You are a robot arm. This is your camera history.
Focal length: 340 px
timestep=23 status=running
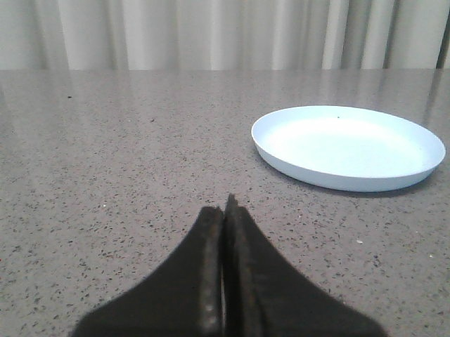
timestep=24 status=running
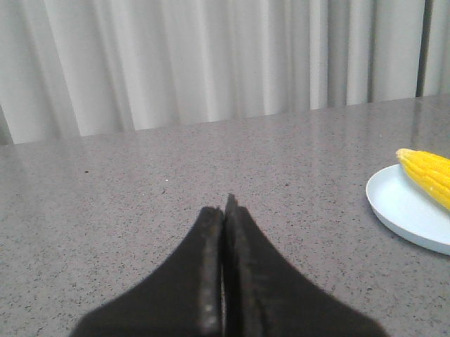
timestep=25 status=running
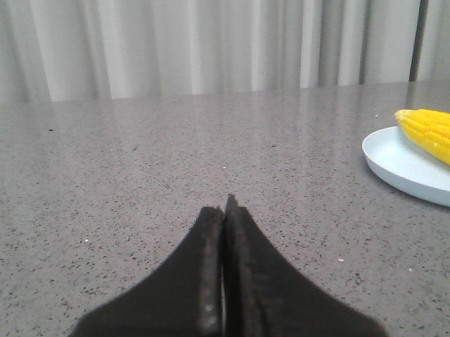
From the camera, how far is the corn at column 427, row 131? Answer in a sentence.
The corn at column 427, row 131 sits 0.363 m from the camera.
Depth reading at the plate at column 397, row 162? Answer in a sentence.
The plate at column 397, row 162 is at a depth of 0.373 m.
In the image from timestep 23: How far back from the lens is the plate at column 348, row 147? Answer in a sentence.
The depth of the plate at column 348, row 147 is 0.376 m.
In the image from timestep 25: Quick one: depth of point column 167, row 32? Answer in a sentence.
Point column 167, row 32 is at a depth of 0.724 m.
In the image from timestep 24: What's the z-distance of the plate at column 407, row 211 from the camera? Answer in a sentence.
The plate at column 407, row 211 lies at roughly 0.399 m from the camera.
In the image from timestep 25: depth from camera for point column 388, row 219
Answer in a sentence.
Point column 388, row 219 sits 0.280 m from the camera.
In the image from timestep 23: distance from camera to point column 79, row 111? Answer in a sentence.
The camera sees point column 79, row 111 at a depth of 0.483 m.
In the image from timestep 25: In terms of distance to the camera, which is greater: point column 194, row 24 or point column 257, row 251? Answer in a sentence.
Given point column 194, row 24 and point column 257, row 251, the farther one from the lens is point column 194, row 24.
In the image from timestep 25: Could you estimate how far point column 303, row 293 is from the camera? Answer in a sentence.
The z-distance from the camera to point column 303, row 293 is 0.069 m.
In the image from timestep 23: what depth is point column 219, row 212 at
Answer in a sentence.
The camera is separated from point column 219, row 212 by 0.114 m.
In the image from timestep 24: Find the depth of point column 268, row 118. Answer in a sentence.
From the lens, point column 268, row 118 is about 0.784 m away.
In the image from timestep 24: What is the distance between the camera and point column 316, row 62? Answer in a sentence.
As far as I can tell, point column 316, row 62 is 0.772 m from the camera.
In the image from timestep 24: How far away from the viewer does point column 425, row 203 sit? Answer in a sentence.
As far as I can tell, point column 425, row 203 is 0.411 m from the camera.
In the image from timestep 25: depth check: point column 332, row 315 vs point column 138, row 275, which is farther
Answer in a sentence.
Between point column 332, row 315 and point column 138, row 275, the more distant from the lens is point column 138, row 275.
